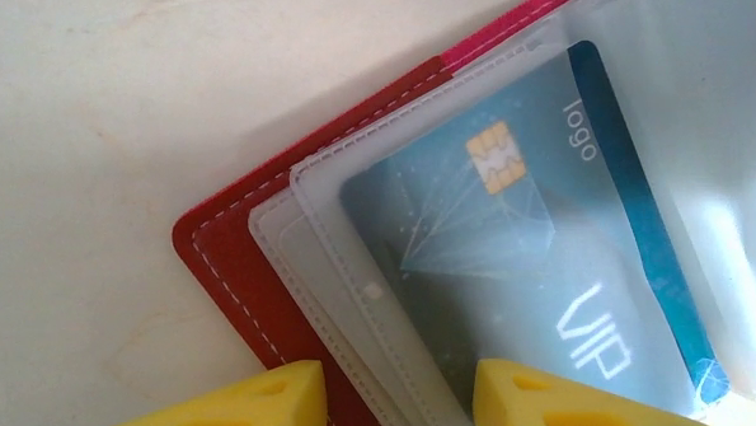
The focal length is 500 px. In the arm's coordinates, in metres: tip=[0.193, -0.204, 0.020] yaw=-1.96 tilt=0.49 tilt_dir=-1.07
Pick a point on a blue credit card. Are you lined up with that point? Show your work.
Blue credit card: pixel (511, 226)
Going straight down, the gripper lands at: (400, 383)
Gap right in the picture ≈ 0.021 m
Gap up in the picture ≈ 0.029 m
Picture right, in the arm's axes = (cos(yaw), sin(yaw)) = (cos(-1.96), sin(-1.96)) = (-0.379, -0.925)
Picture up, in the arm's axes = (-sin(yaw), cos(yaw)) = (0.925, -0.379)
Move = gap right × picture right + gap up × picture up = 0.021 × (-0.379, -0.925) + 0.029 × (0.925, -0.379) = (0.019, -0.030) m
Goal = tip + move = (0.193, -0.204) + (0.019, -0.030) = (0.212, -0.234) m
Distance to move = √(0.019² + (-0.030)²) = 0.036 m
Lined up (within 0.02 m)? 0.036 ≥ 0.02, so no
